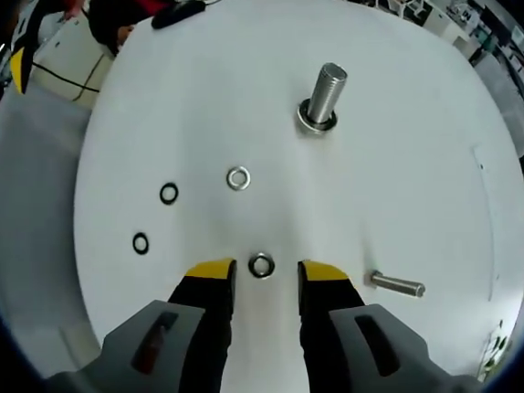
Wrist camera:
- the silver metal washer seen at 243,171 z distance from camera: 15.6 cm
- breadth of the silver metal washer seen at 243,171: 1.8 cm
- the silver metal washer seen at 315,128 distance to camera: 15.0 cm
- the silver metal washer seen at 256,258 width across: 1.9 cm
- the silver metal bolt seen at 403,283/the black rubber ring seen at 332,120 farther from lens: the black rubber ring
